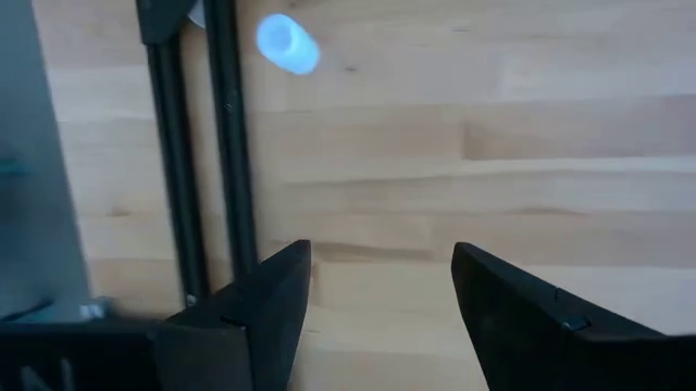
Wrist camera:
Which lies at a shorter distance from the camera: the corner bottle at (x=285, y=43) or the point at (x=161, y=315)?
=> The corner bottle at (x=285, y=43), I think.
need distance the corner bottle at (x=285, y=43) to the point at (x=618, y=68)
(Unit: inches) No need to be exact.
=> My estimate is 10 inches.
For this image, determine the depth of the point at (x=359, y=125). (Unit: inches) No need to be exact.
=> The depth is 12 inches.
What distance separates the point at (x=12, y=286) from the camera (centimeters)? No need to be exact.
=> 142 centimeters from the camera.
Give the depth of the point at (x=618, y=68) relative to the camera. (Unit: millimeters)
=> The camera is 273 millimeters from the point at (x=618, y=68).
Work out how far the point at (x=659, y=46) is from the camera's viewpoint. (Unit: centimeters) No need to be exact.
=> Its depth is about 27 centimeters.
